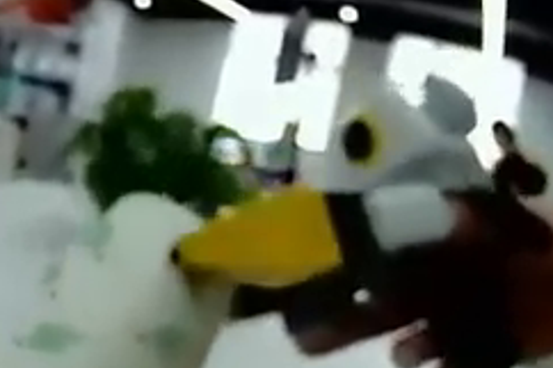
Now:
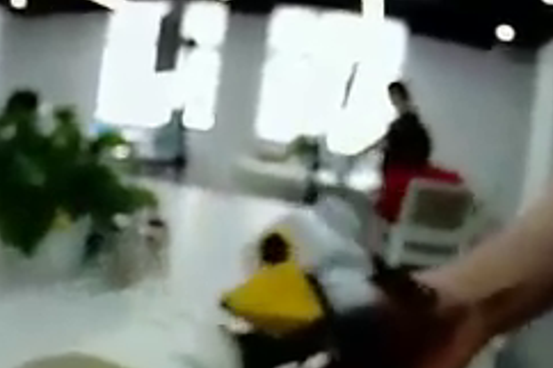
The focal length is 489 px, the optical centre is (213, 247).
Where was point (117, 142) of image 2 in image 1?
[230, 135]
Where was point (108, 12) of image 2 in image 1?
[232, 23]
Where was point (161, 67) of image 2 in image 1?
[279, 79]
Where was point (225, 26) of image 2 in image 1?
[346, 49]
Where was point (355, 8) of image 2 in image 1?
[475, 43]
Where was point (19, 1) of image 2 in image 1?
[143, 1]
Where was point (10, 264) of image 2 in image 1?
hidden
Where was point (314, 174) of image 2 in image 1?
hidden
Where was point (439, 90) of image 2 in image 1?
out of view
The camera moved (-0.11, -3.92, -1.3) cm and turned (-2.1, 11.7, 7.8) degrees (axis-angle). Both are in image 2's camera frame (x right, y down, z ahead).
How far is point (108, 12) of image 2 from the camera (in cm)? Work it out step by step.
Match in image 1: (232, 23)
Lens distortion: too large to triangulate
Estimated depth: about 563.7 cm
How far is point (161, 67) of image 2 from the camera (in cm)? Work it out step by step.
Match in image 1: (279, 79)
Lens distortion: too large to triangulate
Estimated depth: about 231.4 cm
